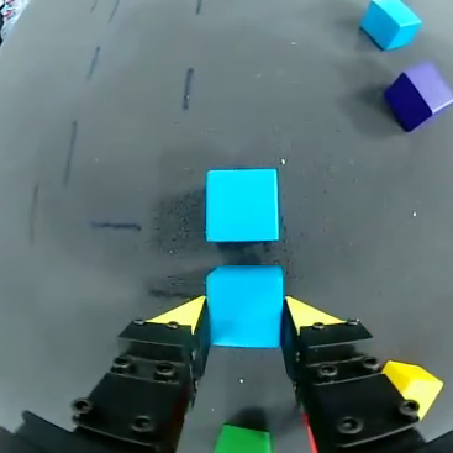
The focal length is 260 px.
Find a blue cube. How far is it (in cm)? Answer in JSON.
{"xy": [243, 300], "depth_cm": 9.4}
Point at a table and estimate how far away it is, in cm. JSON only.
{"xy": [84, 87], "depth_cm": 15.5}
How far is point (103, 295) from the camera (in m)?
0.131
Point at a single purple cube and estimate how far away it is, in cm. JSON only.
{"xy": [417, 94], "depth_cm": 11.4}
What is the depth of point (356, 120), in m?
0.142
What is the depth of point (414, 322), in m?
0.121
